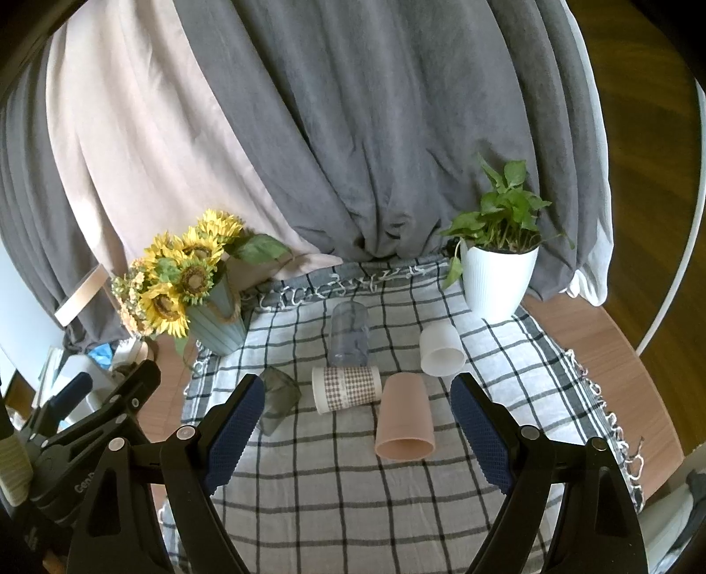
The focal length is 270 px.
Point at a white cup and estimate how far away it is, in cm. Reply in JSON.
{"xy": [441, 349], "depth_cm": 35.1}
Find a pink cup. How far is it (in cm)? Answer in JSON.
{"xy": [405, 417], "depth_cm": 28.5}
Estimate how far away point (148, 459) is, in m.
0.05
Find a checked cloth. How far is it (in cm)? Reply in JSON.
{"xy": [336, 486], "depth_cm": 28.7}
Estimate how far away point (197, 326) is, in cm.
42.5
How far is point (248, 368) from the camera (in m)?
0.47
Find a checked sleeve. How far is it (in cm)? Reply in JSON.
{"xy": [347, 389], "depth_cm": 34.4}
